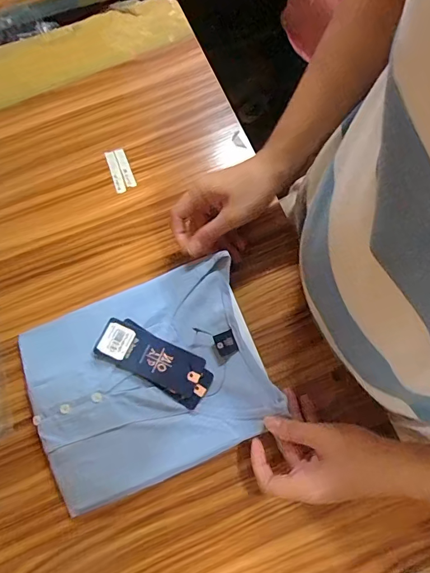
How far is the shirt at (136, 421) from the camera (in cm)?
44.9
